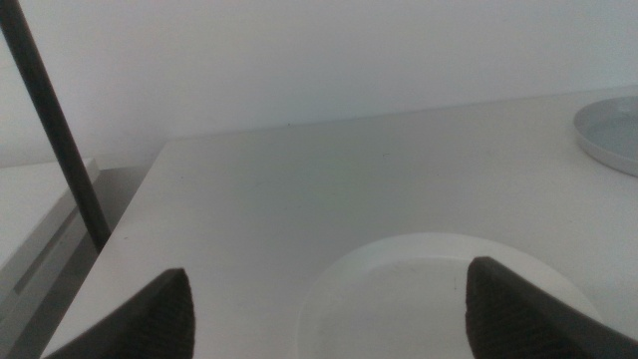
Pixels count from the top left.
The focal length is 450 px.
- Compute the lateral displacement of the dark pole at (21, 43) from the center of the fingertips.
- left by 24.0 cm
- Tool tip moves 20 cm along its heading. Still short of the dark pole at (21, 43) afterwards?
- yes
